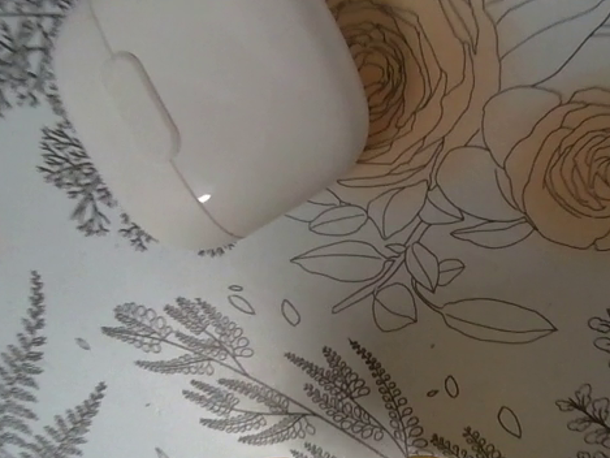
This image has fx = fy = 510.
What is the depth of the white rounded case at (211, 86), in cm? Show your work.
True size ≈ 4.3 cm
Edges: (88, 153), (333, 21)
Size in pixels = √((333 - 88)² + (153 - 21)²) = 278 px
Distance from the camera = focal length × true size / size in pixels = 510 × 4.3 / 278 = 7.9 cm
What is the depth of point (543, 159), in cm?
8.7
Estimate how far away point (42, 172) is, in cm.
10.4
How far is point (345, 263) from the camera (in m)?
0.097
